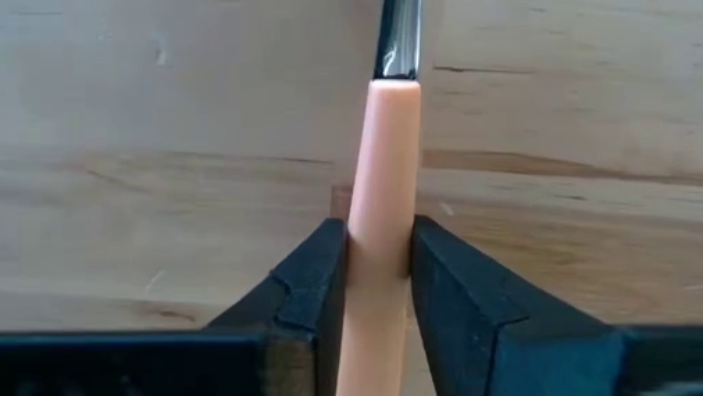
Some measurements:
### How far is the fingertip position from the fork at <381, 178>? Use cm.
2.0 cm

